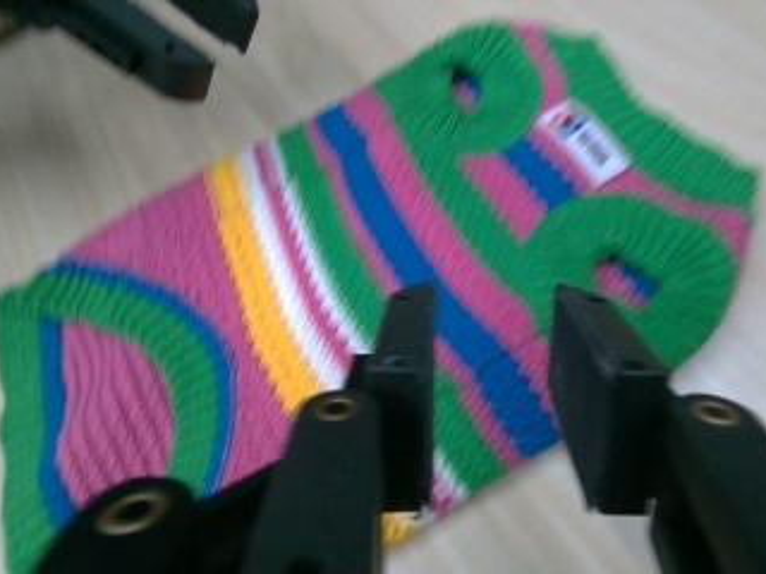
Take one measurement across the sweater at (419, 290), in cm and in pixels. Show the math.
Physical size: about 27.4 cm
Opposite edges: (0, 518), (699, 139)
Size in pixels = sqrt((699 - 0)^2 + (518 - 139)^2) = 795 px
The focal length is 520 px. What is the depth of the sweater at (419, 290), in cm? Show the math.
Depth = focal length * physical size / size in pixels = 520 * 27.4 / 795 = 17.9 cm
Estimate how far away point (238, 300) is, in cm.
19.0
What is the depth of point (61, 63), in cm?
27.8
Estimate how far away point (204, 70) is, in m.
0.161
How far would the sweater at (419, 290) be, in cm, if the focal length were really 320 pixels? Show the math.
Depth = focal length * physical size / size in pixels = 320 * 27.4 / 795 = 11.0 cm
